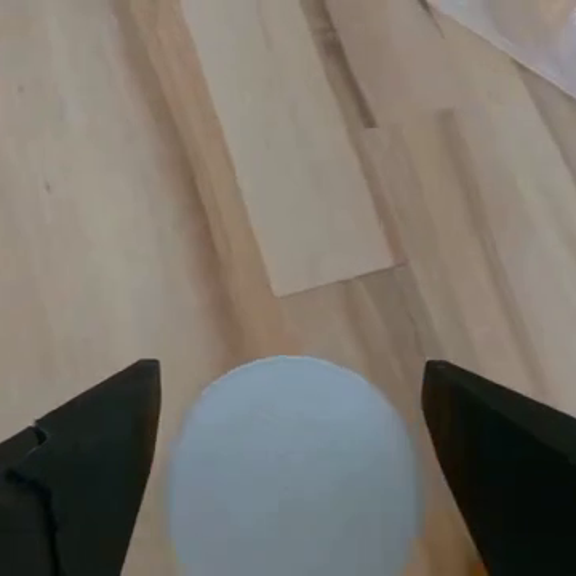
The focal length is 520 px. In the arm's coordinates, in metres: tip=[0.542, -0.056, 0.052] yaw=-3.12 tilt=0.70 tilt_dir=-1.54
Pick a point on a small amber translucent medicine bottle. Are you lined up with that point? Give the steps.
Small amber translucent medicine bottle: at (293, 466)
Going straight down, the gripper lands at: (299, 378)
Gap right in the picture ≈ -0.002 m
Gap up in the picture ≈ -0.017 m
Picture right, in the arm's axes = (cos(yaw), sin(yaw)) = (cos(-3.12), sin(-3.12)) = (-1.000, -0.022)
Picture up, in the arm's axes = (-sin(yaw), cos(yaw)) = (0.022, -1.000)
Move = gap right * picture right + gap up * picture up = -0.002 * (-1.000, -0.022) + (-0.017) * (0.022, -1.000) = (0.002, 0.017) m
New position = tip + move = (0.542, -0.056) + (0.002, 0.017) = (0.544, -0.039) m
Distance to move = sqrt(0.002^2 + 0.017^2) = 0.017 m
Lined up (within 0.02 m)? 0.017 < 0.02, so yes
